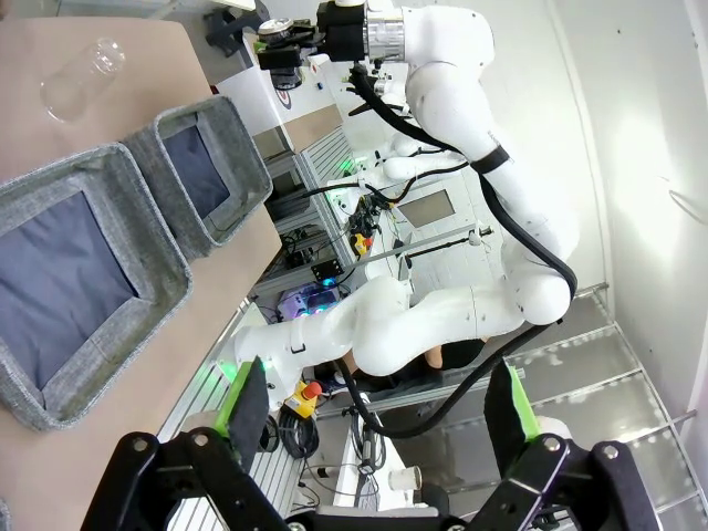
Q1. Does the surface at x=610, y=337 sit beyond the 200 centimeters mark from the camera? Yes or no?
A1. yes

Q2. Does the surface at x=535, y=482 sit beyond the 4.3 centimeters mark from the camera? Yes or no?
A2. yes

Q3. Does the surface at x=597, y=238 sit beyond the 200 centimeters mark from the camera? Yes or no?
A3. yes

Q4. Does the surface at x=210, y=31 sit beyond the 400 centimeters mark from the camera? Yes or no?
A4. no

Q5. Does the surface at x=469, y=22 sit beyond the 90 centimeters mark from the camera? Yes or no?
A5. no

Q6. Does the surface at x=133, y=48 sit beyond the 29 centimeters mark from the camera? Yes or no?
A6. yes

